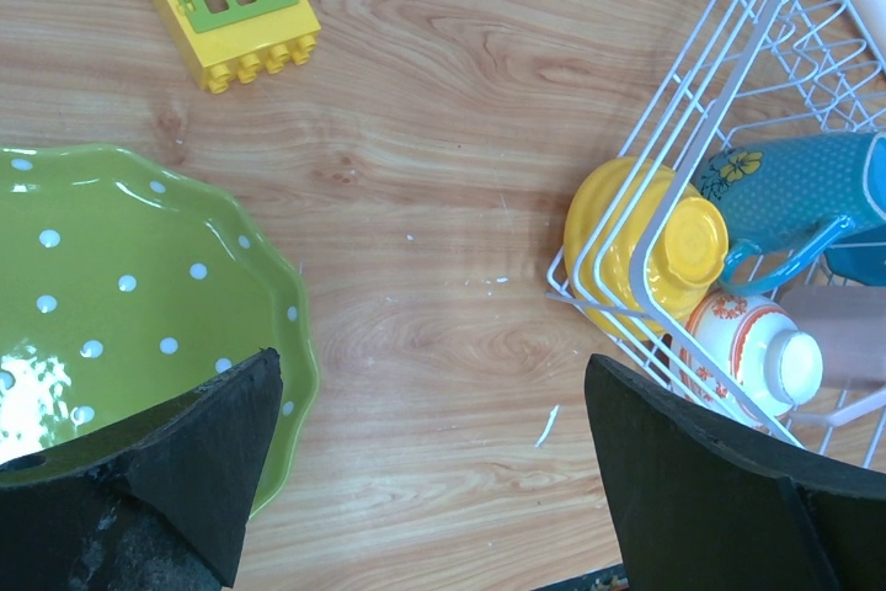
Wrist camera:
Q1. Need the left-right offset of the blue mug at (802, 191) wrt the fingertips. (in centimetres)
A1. Right by 23.1 centimetres

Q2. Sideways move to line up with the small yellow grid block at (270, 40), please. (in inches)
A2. Left by 3.2 inches

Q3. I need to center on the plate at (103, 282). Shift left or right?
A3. Left

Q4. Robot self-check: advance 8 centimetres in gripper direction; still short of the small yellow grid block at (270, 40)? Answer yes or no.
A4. Yes

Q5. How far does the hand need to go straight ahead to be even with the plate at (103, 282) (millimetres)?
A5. About 72 millimetres

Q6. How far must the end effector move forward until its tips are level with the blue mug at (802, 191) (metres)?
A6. About 0.183 metres

